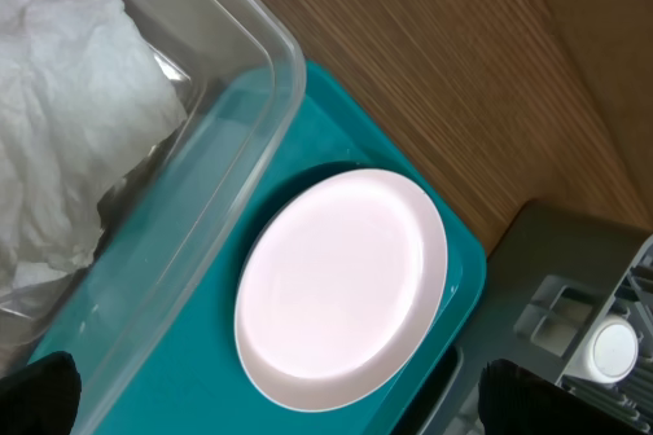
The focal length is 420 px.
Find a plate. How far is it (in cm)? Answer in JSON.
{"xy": [345, 273], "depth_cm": 32.0}
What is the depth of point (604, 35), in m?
0.353
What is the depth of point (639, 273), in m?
0.392
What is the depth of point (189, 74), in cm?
23.4
